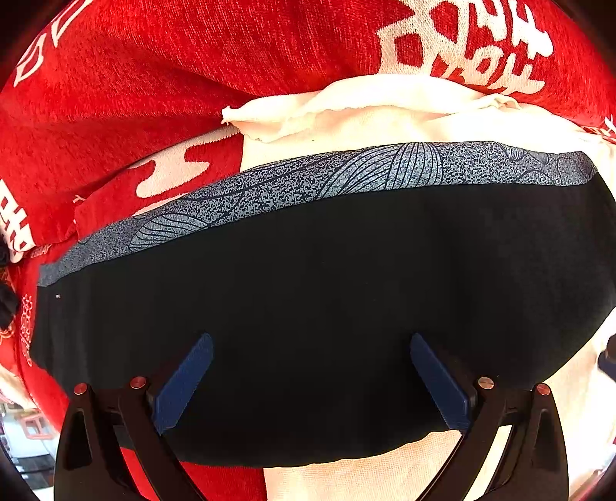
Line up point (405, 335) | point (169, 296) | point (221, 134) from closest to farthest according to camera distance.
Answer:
point (405, 335), point (169, 296), point (221, 134)

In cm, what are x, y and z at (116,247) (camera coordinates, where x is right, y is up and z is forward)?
(-17.1, 1.2, 16.1)

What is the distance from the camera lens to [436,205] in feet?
0.391

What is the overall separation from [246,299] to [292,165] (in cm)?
8.1

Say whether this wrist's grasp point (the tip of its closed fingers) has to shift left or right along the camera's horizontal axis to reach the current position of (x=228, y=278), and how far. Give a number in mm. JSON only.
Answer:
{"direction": "left", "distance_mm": 46}

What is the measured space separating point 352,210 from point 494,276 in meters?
0.088

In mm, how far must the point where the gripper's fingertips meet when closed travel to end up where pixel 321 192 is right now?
75

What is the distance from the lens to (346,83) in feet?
0.474

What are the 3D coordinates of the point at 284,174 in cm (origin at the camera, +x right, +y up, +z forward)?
(-1.4, 5.2, 13.4)

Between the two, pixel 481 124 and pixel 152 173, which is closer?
pixel 481 124

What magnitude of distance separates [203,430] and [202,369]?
1.81 inches

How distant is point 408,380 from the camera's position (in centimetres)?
9.1

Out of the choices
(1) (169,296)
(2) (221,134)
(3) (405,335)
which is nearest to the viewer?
(3) (405,335)

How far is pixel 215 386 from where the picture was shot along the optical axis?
10.4 centimetres

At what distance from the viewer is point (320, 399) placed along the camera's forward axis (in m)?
0.094

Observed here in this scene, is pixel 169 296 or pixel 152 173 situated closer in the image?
pixel 169 296

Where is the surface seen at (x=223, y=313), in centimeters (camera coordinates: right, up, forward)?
(-4.7, -2.9, 12.5)

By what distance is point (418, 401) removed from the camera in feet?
0.283

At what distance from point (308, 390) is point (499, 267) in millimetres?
118

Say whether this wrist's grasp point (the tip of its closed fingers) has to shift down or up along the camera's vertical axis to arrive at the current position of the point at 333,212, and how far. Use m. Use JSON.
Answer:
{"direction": "up", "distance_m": 0.062}

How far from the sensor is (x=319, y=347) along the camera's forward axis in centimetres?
10.5

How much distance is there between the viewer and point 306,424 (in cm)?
9.1

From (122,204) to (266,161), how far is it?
188 mm

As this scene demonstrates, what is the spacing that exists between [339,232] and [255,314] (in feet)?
0.204

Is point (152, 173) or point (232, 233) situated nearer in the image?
point (232, 233)

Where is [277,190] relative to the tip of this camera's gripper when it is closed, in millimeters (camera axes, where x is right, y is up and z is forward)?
(-18, 77, 5)

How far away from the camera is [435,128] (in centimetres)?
15.5
